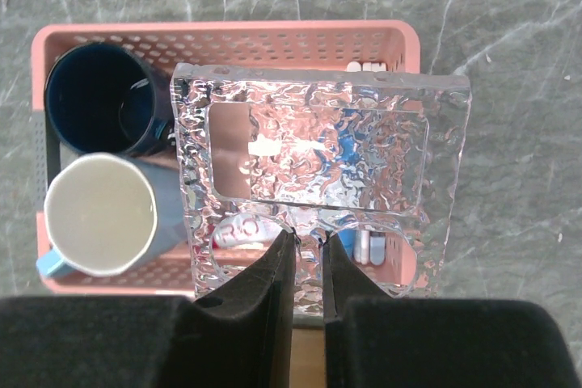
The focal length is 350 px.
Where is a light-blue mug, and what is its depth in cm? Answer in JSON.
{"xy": [114, 209], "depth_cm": 25.2}
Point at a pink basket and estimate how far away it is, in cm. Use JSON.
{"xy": [280, 44], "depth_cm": 29.0}
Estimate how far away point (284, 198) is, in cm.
13.0
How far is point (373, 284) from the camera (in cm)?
8.7
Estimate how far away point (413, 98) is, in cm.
11.5
